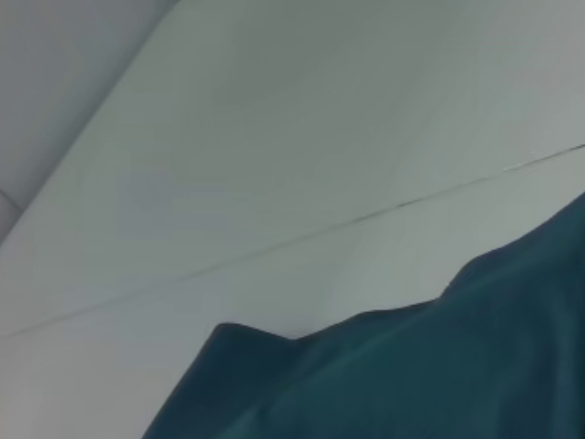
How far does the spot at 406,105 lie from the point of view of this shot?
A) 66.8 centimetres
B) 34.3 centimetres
A)
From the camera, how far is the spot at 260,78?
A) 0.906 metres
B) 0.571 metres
A)
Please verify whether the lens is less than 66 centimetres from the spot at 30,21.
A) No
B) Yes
A)
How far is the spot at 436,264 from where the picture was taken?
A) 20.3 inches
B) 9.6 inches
A)
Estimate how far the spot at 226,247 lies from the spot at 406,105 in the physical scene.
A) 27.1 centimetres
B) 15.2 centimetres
B)
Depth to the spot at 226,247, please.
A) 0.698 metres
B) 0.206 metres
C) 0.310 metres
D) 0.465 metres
A)
